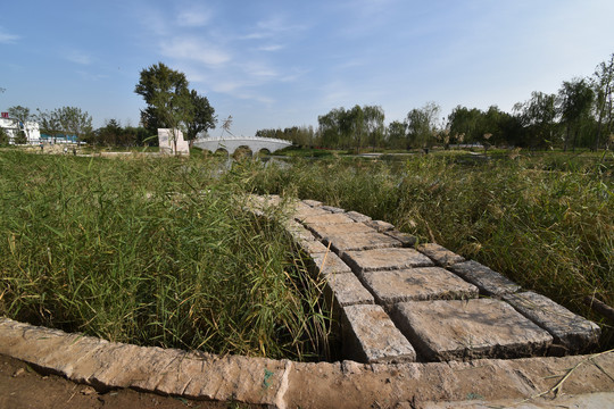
length the stone block at <469, 330> please
Round it.
Answer:
~95 cm.
Pick the farther one: the stone walkway at <422, 295> or the stone block at <469, 330>.
Answer:
The stone walkway.
